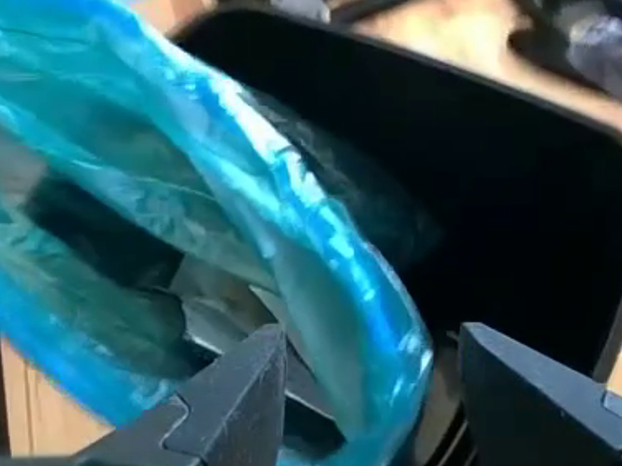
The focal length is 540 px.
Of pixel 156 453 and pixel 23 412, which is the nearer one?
pixel 156 453

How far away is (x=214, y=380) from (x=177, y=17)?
689mm

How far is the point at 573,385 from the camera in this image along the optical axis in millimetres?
73

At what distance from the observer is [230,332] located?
208 millimetres

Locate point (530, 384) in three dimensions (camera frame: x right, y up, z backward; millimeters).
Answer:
(31, -22, -74)

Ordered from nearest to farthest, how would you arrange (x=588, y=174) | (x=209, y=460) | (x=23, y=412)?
(x=209, y=460)
(x=588, y=174)
(x=23, y=412)

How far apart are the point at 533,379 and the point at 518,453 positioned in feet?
0.039

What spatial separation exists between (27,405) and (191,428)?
51.9 centimetres

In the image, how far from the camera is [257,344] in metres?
0.091

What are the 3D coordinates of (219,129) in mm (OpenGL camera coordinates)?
(-30, 33, -176)

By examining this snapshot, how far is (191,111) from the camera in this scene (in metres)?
0.178

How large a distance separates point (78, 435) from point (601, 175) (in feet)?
1.529

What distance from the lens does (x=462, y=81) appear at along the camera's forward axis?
23.2 cm

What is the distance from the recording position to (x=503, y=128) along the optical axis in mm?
234

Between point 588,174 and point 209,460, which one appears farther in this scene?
point 588,174

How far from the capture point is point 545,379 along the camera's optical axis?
0.076 m

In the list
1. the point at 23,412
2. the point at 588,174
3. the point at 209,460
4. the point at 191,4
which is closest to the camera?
the point at 209,460

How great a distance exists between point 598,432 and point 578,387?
0.013 meters

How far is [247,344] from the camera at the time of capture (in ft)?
0.301

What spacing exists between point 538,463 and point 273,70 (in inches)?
10.00

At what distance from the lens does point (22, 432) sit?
48.5cm

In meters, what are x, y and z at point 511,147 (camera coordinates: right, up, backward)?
(0.090, 0.038, -0.238)
